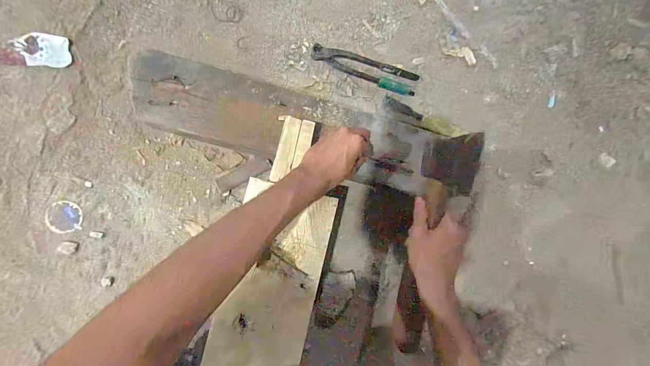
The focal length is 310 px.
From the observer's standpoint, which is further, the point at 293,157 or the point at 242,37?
the point at 242,37

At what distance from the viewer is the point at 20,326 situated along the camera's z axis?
0.508 metres

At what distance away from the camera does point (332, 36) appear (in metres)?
0.604

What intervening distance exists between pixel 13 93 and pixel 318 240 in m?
0.549

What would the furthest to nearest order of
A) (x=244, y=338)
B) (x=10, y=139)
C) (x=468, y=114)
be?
(x=468, y=114), (x=10, y=139), (x=244, y=338)

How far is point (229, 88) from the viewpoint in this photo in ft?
1.630

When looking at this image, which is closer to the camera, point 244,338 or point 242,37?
point 244,338

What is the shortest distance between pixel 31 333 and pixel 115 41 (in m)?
0.508

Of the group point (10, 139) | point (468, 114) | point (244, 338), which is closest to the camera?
point (244, 338)

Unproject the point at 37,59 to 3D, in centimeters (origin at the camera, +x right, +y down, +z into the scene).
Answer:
(-47.4, -20.4, 51.1)

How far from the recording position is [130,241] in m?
0.542

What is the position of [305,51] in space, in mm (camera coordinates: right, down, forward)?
(-38, -253, 596)

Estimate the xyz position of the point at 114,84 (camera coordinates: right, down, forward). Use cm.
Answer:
(-36.5, -17.1, 53.8)

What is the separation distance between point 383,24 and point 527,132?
378mm

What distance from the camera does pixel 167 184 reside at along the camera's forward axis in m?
0.553

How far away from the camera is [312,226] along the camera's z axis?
0.461m

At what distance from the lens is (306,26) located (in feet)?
1.965

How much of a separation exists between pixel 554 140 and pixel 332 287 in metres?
0.571

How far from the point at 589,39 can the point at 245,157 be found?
0.790 metres

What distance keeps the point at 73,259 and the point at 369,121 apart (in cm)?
55.5

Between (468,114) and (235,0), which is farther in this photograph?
(468,114)

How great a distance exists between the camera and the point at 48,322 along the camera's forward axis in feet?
1.677

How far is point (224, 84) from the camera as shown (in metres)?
0.496
